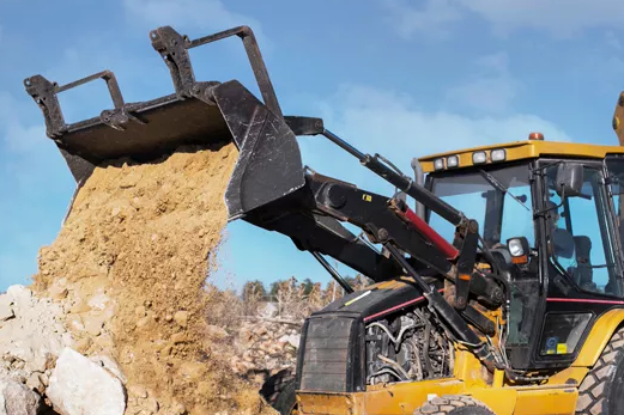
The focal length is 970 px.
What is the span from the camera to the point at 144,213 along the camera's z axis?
23.4ft

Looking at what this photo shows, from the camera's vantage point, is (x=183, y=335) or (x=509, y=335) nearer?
(x=183, y=335)

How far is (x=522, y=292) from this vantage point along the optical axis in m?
7.97

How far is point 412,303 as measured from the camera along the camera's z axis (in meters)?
7.80

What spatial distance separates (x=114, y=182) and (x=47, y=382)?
6.55ft

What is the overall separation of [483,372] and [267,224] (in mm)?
2200

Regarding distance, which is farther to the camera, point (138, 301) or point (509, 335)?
point (509, 335)

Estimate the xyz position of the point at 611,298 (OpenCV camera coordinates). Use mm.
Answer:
(2559, 779, 8290)

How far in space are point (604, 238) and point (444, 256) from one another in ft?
5.01

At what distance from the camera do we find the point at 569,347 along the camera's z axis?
8086 millimetres

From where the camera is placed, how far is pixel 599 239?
826 centimetres

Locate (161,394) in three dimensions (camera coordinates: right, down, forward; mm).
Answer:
(-986, 1221, 6252)

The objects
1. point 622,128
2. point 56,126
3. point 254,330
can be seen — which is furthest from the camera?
point 254,330

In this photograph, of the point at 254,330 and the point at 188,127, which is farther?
the point at 254,330

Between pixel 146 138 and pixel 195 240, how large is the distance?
1.09m

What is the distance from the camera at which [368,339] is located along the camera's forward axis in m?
7.56

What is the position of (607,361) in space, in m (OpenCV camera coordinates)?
(2.45, 1.28, 8.01)

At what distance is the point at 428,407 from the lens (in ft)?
23.3

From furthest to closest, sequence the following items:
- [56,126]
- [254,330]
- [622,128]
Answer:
1. [254,330]
2. [622,128]
3. [56,126]

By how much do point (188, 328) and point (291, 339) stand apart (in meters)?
8.05

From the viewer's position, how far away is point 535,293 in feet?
25.9

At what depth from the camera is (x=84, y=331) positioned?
6555 millimetres

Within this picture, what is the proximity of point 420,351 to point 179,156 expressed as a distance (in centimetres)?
252
